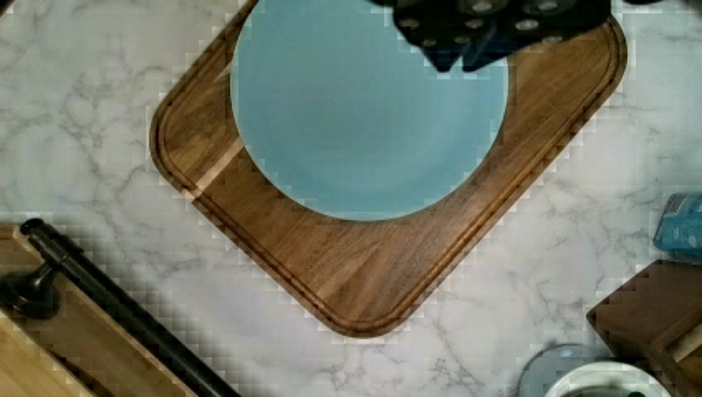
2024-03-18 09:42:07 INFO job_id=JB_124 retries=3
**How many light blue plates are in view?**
One

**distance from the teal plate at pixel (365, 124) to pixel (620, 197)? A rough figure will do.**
around 25 centimetres

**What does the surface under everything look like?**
White and grey marble

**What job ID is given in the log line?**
JB_124

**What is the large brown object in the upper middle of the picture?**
A wooden cutting board

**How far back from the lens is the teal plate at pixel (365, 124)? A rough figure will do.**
around 48 centimetres

